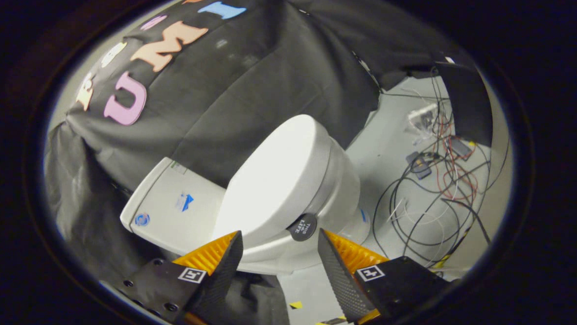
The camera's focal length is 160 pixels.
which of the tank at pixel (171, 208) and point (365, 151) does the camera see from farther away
point (365, 151)

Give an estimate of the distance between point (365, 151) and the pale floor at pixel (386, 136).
approximately 14.7cm

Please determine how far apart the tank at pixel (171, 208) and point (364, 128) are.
approximately 100.5cm

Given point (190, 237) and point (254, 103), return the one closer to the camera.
point (190, 237)

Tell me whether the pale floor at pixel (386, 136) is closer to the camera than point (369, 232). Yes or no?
no

